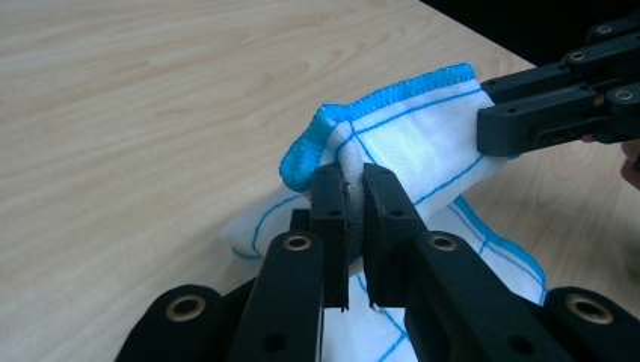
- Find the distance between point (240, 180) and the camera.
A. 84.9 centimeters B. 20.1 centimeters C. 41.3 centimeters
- B
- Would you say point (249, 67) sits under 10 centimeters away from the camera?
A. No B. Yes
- A
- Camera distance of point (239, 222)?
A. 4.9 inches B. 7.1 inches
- B
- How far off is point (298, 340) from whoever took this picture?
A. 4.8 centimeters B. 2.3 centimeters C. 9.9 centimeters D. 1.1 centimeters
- A
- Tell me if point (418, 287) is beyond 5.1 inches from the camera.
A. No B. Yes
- A
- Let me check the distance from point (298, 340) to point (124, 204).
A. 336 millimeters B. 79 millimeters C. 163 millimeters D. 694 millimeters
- C
